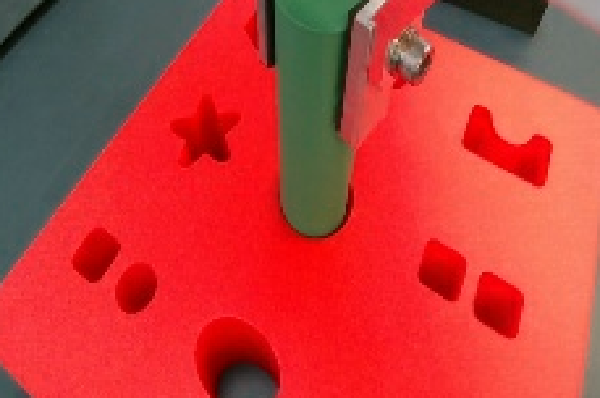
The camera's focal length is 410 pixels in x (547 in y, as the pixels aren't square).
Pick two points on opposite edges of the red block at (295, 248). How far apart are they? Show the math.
Actual size ≈ 24.5 cm
Edges: (53, 219), (592, 284)
Size in the image = √((592 − 53)² + (284 − 219)²) = 543 px
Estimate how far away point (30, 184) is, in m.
0.263
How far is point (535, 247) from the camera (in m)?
0.183
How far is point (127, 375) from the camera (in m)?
0.163
